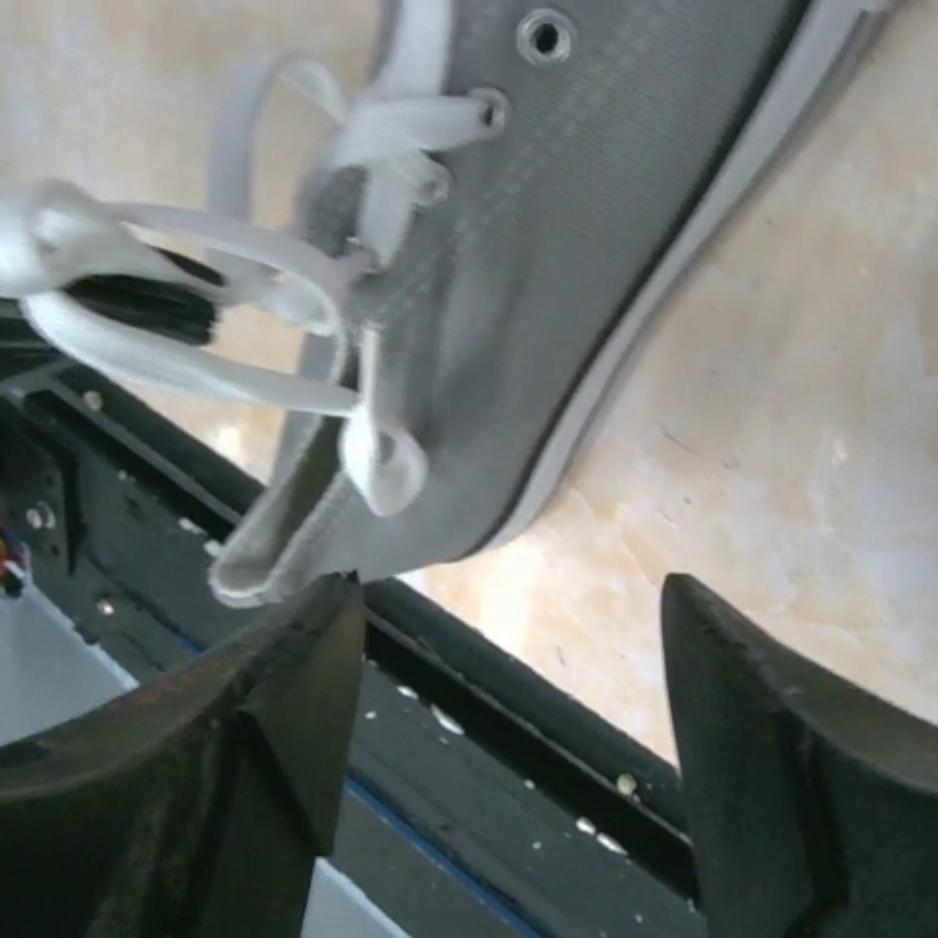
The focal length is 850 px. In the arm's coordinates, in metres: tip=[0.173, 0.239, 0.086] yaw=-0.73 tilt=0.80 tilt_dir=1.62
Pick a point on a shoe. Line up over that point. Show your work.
Shoe: at (477, 268)
Where the gripper would land: (691, 478)
Error right in the image ~ -0.026 m
Error up in the image ~ 0.052 m
Image right, in the arm's axes = (cos(yaw), sin(yaw)) = (cos(-0.73), sin(-0.73)) = (0.745, -0.667)
Image up, in the arm's axes = (-sin(yaw), cos(yaw)) = (0.667, 0.745)
Move = error right * image right + error up * image up = -0.026 * (0.745, -0.667) + 0.052 * (0.667, 0.745) = (0.015, 0.056) m
Target = tip + move = (0.173, 0.239) + (0.015, 0.056) = (0.188, 0.295) m
Distance to move = sqrt(0.015**2 + 0.056**2) = 0.058 m
Lined up before the move (within 0.02 m)? 0.058 >= 0.02, so no
